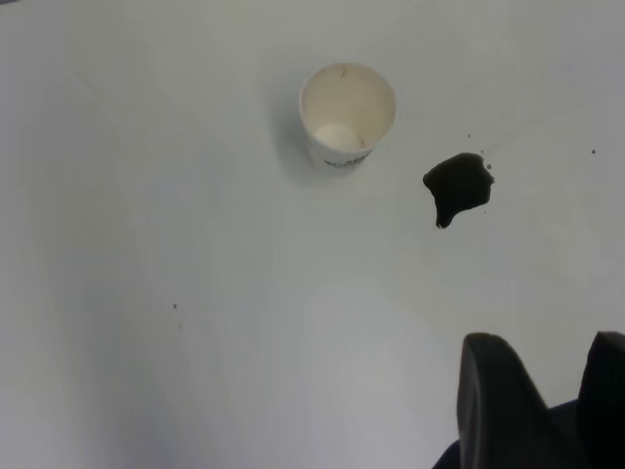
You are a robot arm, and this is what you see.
The estimated depth of the stain at [459, 187] from the camera is 26 inches.
The point at [270, 96] and the cup at [347, 111] sit about 3 inches from each other.
The distance between the lens and the cup at [347, 111] is 25 inches.
The point at [21, 349] lies at roughly 23 inches from the camera.
A string stretched from the stain at [459, 187] to the point at [510, 271] would measure 4 inches.
